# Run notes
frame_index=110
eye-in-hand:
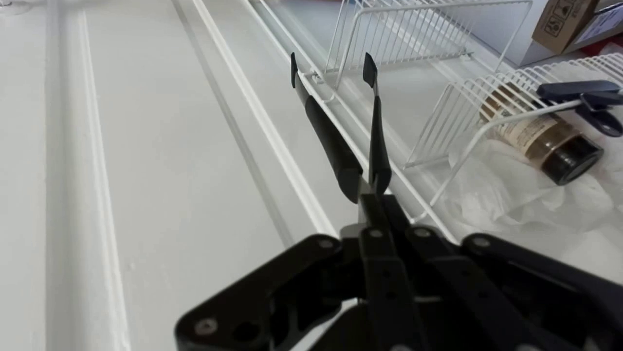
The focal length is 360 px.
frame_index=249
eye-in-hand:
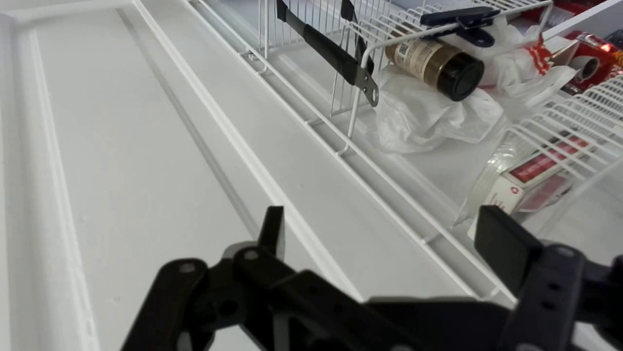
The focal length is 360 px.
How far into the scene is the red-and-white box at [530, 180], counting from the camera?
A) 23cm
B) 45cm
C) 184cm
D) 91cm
A
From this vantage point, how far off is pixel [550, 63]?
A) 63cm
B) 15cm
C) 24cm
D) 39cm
D
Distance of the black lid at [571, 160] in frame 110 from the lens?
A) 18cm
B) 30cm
B
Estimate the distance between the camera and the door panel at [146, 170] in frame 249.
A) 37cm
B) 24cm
A
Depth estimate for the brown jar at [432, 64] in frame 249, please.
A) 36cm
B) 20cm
A
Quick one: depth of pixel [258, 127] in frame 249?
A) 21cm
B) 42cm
B
